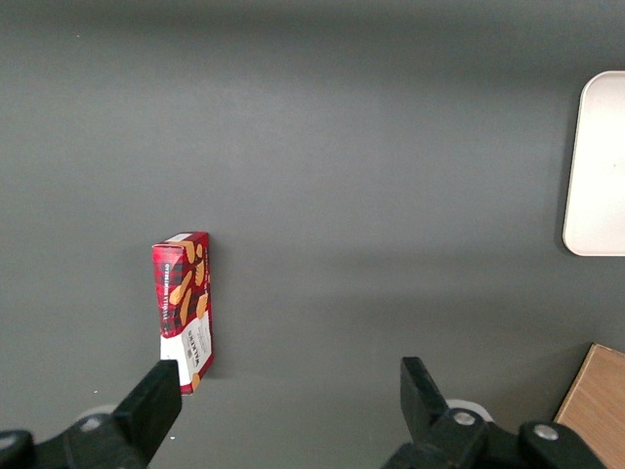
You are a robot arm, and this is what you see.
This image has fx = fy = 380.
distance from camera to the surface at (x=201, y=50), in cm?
Depth: 50.5 centimeters.
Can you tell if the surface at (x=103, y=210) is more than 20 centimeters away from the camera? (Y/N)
Y
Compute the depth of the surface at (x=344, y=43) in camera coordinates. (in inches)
About 19.9 inches.
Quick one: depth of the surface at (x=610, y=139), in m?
The depth is 0.527 meters.
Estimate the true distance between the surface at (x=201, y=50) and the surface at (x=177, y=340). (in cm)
They're about 38.1 centimeters apart.
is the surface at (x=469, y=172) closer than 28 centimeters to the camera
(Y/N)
N
